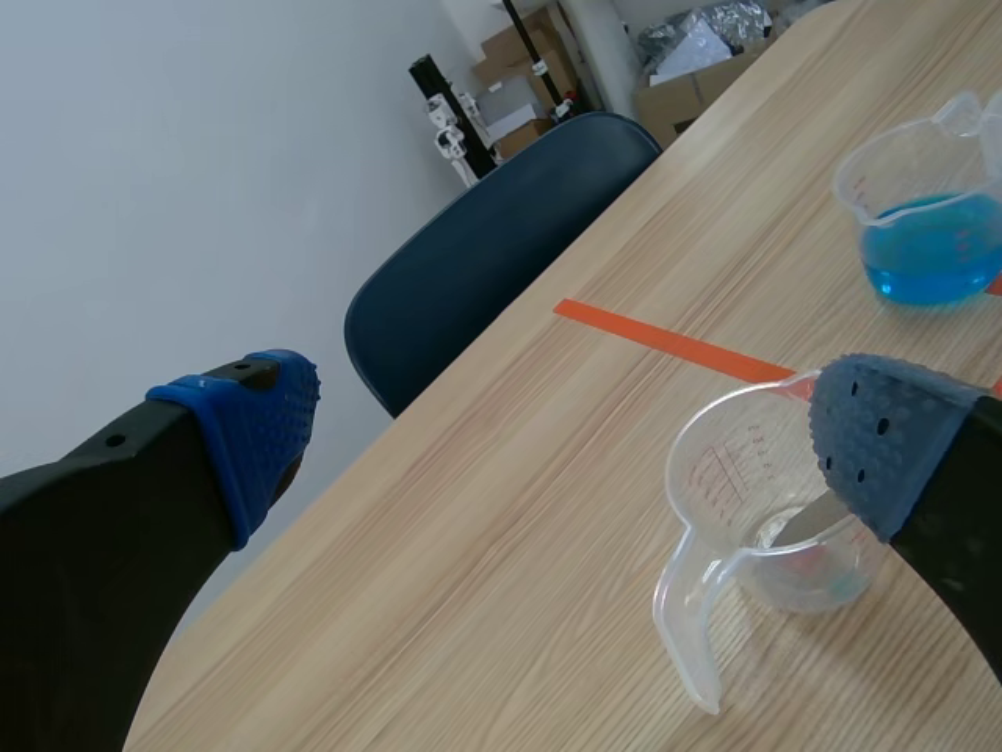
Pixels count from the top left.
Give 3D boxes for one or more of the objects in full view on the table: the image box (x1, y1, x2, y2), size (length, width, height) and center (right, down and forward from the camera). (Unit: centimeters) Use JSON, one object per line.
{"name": "clear plastic measuring cup", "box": [653, 373, 885, 713], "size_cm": [13.4, 8.4, 8.7], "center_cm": [13.1, 8.1, 29.0]}

